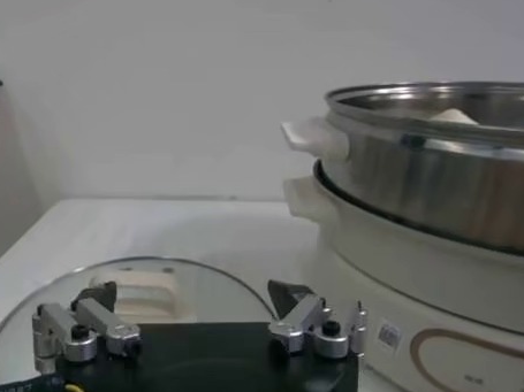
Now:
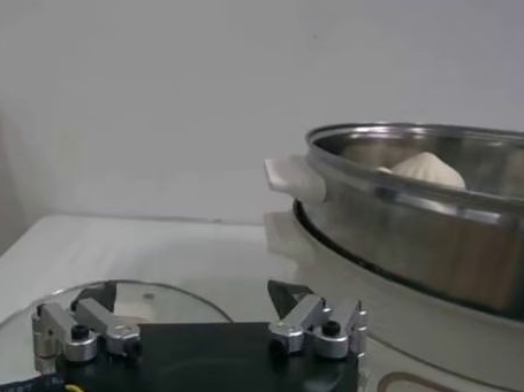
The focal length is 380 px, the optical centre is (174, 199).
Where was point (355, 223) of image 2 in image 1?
[381, 177]
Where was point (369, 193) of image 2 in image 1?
[395, 143]
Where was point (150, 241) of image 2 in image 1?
[166, 220]
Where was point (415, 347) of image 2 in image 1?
[449, 302]
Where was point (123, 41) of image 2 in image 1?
[131, 17]
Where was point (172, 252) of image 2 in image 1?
[189, 228]
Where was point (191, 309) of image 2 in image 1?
[212, 282]
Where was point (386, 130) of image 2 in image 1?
[408, 90]
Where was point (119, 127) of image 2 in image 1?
[130, 105]
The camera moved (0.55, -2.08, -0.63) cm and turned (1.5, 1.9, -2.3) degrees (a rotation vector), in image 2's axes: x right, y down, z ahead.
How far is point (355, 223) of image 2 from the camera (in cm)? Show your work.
Match in image 1: (381, 177)
Lens distortion: small
Without the rotation = (381, 177) rotated by (-1.5, -1.9, 2.3) degrees = (365, 195)
Disparity in y = 195 − 223 = -28 px
Pixels from centre = 195 − 199 = -4 px
Depth = (focal length × move down − pixels from centre × move ahead) / disparity = (380 × (-2.08) − (-4) × (-0.63)) / (-28) = (-790.4 − 2.52) / (-28) = -792.92 / (-28) = 28.3 cm
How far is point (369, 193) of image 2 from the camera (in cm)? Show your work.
Match in image 1: (395, 143)
Lens distortion: small
Without the rotation = (395, 143) rotated by (-1.5, -1.9, 2.3) degrees = (380, 163)
Disparity in y = 163 − 193 = -30 px
Pixels from centre = 163 − 199 = -36 px
Depth = (focal length × move down − pixels from centre × move ahead) / disparity = (380 × (-2.08) − (-36) × (-0.63)) / (-30) = (-790.4 − 22.68) / (-30) = -813.08 / (-30) = 27.1 cm
